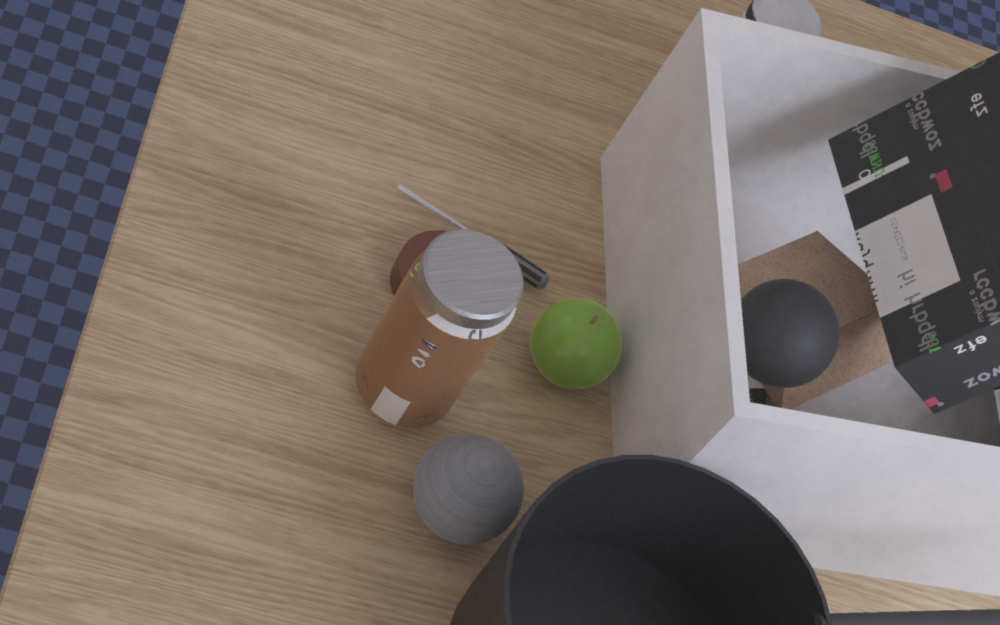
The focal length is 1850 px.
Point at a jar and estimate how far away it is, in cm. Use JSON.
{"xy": [439, 327], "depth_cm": 105.8}
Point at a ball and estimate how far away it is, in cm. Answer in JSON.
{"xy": [468, 489], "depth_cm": 107.8}
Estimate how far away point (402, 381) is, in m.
1.111
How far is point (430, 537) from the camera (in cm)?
112.4
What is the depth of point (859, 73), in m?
1.234
